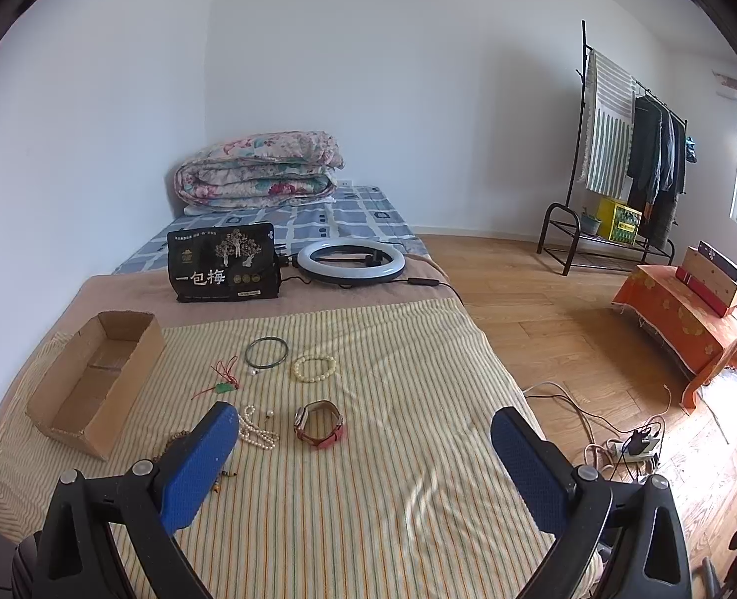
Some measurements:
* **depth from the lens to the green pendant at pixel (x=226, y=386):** 15.2 in.
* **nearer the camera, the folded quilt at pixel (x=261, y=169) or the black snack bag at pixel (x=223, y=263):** The black snack bag.
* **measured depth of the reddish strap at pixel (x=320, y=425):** 13.9 in.
